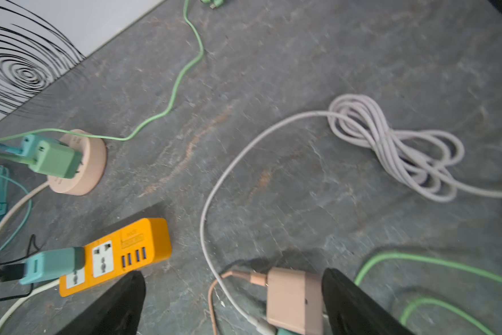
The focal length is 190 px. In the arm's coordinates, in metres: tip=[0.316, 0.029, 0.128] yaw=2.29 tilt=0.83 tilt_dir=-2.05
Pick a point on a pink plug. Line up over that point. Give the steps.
Pink plug: at (293, 302)
Spot straight below the gripper: (271, 253)
Gap right in the image: about 0.021 m
Gap up in the image: about -0.033 m
Image right, in the arm's axes = (cos(yaw), sin(yaw)) = (cos(2.29), sin(2.29)) = (-0.659, 0.752)
Image up, in the arm's axes = (-sin(yaw), cos(yaw)) = (-0.752, -0.659)
Move = gap right * image right + gap up * image up = 0.021 * (-0.659, 0.752) + (-0.033) * (-0.752, -0.659) = (0.011, 0.038) m
Target = tip + move = (0.316, 0.029) + (0.011, 0.038) = (0.327, 0.067) m
Distance to move = sqrt(0.011^2 + 0.038^2) = 0.040 m
Lined up before the move (within 0.02 m)? 0.040 >= 0.02, so no
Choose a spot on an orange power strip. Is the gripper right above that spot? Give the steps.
Orange power strip: at (131, 251)
Spot straight below the gripper: (271, 253)
Gap right in the image: about -0.161 m
Gap up in the image: about 0.000 m
Image right, in the arm's axes = (cos(yaw), sin(yaw)) = (cos(2.29), sin(2.29)) = (-0.659, 0.752)
Image up, in the arm's axes = (-sin(yaw), cos(yaw)) = (-0.752, -0.659)
Move = gap right * image right + gap up * image up = -0.161 * (-0.659, 0.752) + 0.000 * (-0.752, -0.659) = (0.106, -0.121) m
Target = tip + move = (0.316, 0.029) + (0.106, -0.121) = (0.422, -0.092) m
Distance to move = sqrt(0.106^2 + (-0.121)^2) = 0.161 m
Lined up (within 0.02 m)? 0.161 >= 0.02, so no
